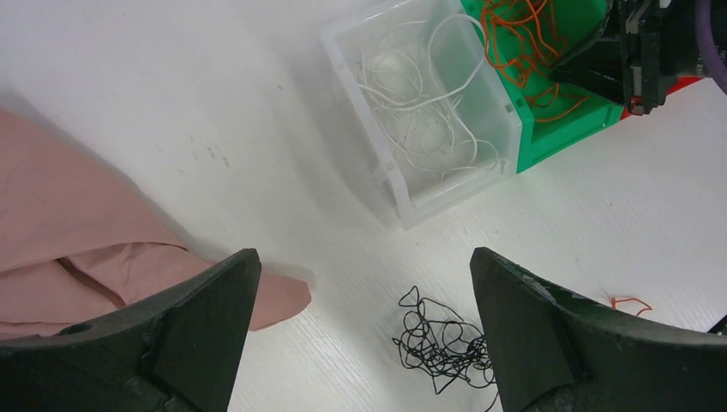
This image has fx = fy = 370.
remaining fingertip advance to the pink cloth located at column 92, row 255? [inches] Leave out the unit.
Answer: 3.4
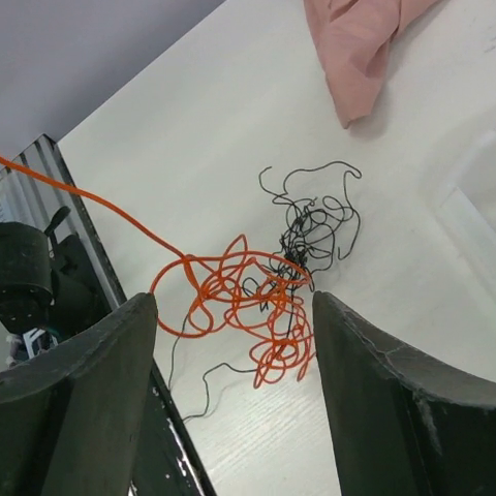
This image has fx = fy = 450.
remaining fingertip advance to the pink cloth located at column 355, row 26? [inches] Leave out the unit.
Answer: 14.8
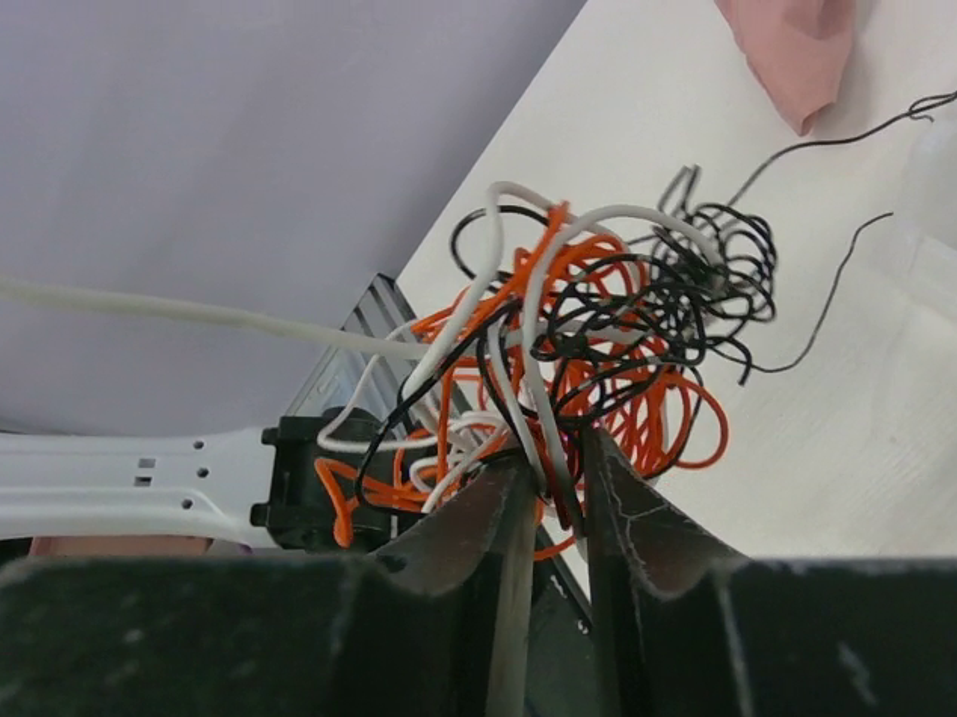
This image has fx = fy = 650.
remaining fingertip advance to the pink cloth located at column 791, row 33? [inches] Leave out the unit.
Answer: 11.3
